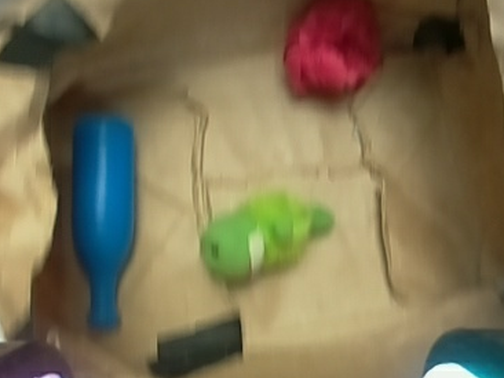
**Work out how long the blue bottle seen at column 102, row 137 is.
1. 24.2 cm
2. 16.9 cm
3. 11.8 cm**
3.

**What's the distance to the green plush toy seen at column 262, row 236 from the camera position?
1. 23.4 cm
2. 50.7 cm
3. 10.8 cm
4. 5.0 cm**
1.

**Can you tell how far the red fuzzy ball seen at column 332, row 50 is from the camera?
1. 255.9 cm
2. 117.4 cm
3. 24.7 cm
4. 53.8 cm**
3.

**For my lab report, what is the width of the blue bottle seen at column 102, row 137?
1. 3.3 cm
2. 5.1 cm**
1.

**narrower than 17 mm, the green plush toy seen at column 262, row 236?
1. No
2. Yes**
1.

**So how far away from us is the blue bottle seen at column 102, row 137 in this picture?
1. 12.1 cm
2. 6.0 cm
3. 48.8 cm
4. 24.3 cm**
4.

